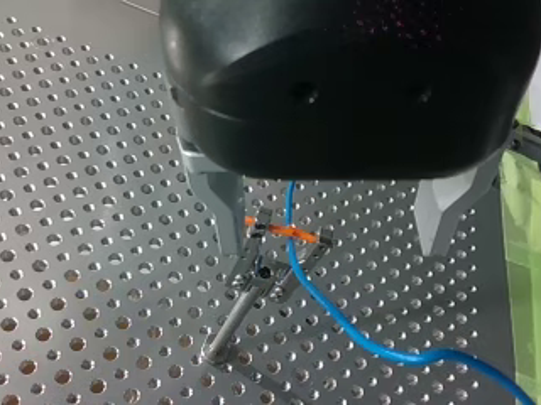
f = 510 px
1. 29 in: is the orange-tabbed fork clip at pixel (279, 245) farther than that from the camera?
No
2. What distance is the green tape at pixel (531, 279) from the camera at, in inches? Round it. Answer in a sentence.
From where the picture was taken, the green tape at pixel (531, 279) is about 17 in away.
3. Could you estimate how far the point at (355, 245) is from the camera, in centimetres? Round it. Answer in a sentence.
Measured from the camera, the point at (355, 245) is 40 cm away.
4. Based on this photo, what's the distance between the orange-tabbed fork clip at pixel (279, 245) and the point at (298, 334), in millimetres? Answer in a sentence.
Going straight from the orange-tabbed fork clip at pixel (279, 245) to the point at (298, 334) covers 70 mm.
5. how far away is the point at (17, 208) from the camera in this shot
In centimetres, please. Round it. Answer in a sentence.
From where the picture was taken, the point at (17, 208) is about 35 cm away.
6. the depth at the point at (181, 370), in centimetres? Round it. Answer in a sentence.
The camera is separated from the point at (181, 370) by 32 cm.
